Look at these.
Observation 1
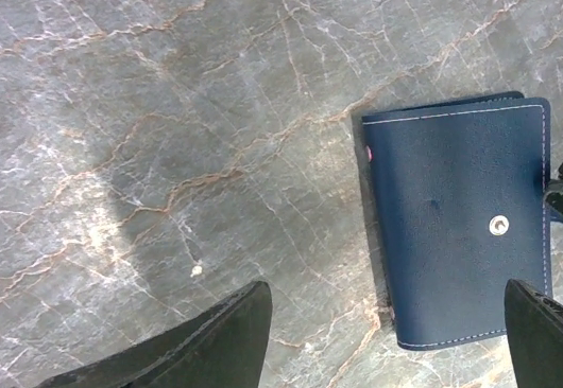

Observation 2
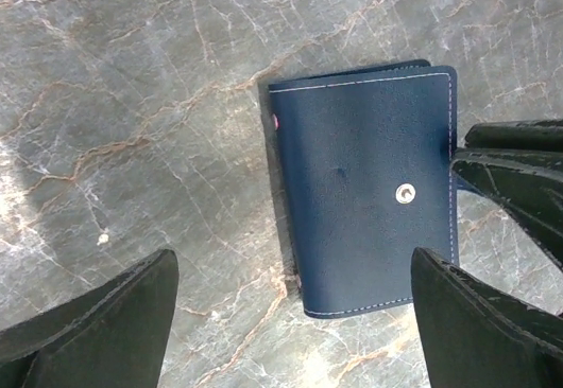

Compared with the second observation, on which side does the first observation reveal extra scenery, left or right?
left
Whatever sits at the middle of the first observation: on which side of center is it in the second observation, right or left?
left
